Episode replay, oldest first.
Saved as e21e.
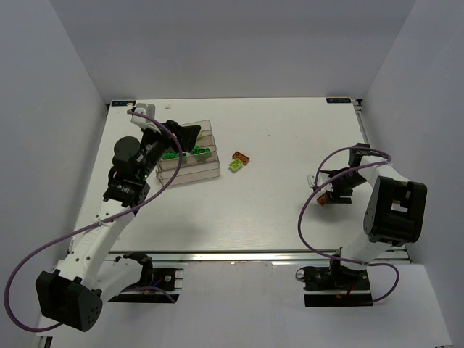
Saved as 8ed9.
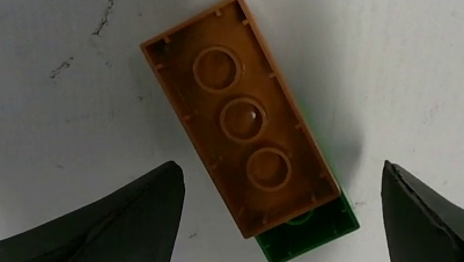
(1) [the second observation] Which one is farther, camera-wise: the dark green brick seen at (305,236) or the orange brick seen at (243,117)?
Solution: the dark green brick
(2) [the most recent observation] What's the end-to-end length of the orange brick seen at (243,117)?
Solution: 63 mm
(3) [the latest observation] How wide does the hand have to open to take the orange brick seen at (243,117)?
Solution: 31 mm
